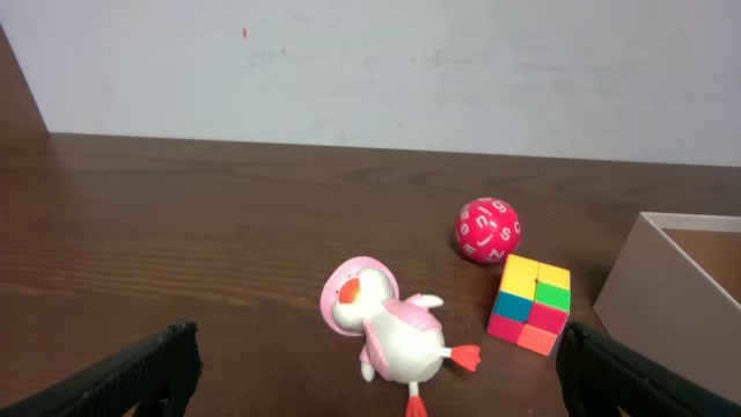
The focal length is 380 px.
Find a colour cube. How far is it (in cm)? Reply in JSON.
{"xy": [528, 317], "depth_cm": 27.8}
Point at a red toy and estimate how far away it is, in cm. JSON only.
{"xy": [488, 227], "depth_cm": 34.5}
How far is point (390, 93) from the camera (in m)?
0.559
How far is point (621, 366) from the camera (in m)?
0.071
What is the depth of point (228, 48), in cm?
52.6
